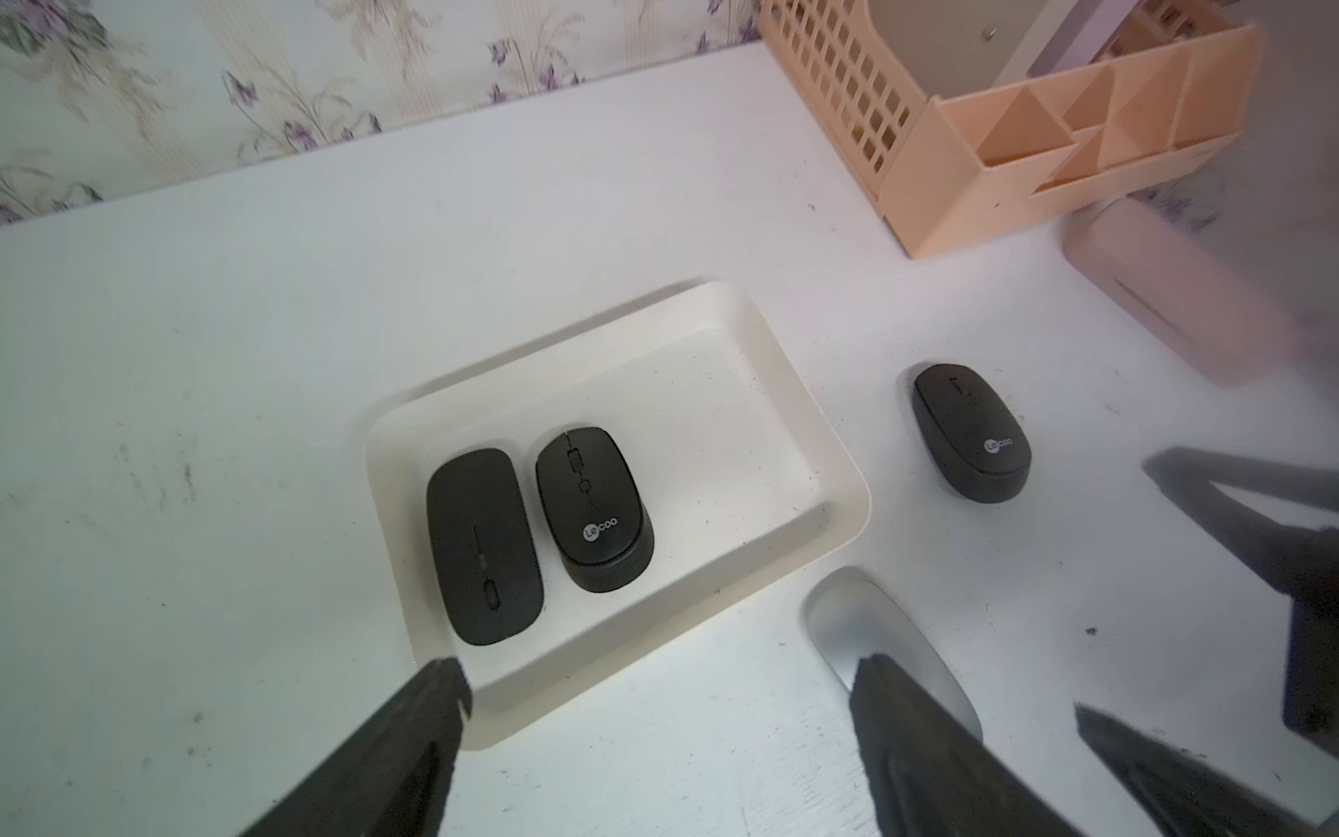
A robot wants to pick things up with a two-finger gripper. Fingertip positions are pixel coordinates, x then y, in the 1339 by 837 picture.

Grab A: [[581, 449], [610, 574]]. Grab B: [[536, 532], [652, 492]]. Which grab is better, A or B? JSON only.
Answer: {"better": "B", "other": "too_narrow"}

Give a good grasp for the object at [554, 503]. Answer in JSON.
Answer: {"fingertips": [[536, 537], [650, 482]]}

